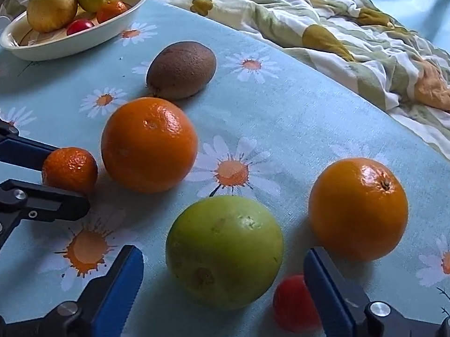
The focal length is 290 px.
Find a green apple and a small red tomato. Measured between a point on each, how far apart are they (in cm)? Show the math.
Green apple: at (224, 252), depth ≈ 10.8 cm
Small red tomato: at (292, 302), depth ≈ 12.2 cm
Offset across the image ≈ 4.3 cm
Depth offset = 12.2 - 10.8 = 1.4 cm
Distance = √(offset across the image² + depth offset²) = √(4.3² + 1.4²) = 4.5 cm
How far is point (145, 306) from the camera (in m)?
0.136
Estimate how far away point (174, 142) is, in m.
0.150
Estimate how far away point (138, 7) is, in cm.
27.0
